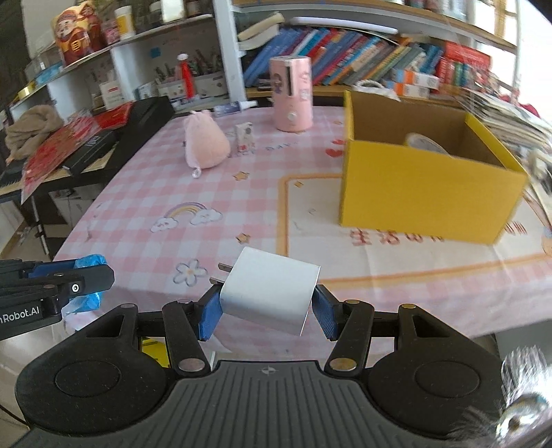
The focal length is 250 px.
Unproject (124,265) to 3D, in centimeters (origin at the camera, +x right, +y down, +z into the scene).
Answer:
(-18.7, 4.8, 30.2)

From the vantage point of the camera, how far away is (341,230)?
31.1 cm

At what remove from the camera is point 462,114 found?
0.324 metres

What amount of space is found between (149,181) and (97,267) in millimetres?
334

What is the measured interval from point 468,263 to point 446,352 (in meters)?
0.283

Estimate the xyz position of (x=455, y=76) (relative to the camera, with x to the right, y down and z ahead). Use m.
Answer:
(0.665, -0.536, 0.599)

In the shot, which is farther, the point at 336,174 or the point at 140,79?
the point at 140,79

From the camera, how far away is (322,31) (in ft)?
1.869

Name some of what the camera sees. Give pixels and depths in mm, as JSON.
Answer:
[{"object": "white charger", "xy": [269, 293], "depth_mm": 126}]

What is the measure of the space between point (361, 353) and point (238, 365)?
3.3 cm

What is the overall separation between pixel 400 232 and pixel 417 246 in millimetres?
30

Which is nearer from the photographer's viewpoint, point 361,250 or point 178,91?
point 361,250

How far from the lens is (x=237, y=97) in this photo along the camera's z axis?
668mm

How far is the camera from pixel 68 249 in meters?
0.336

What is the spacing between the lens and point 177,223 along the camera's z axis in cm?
35.1

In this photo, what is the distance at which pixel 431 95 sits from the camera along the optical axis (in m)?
0.606

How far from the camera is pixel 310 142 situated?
1.600ft

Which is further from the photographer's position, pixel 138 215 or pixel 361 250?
pixel 138 215
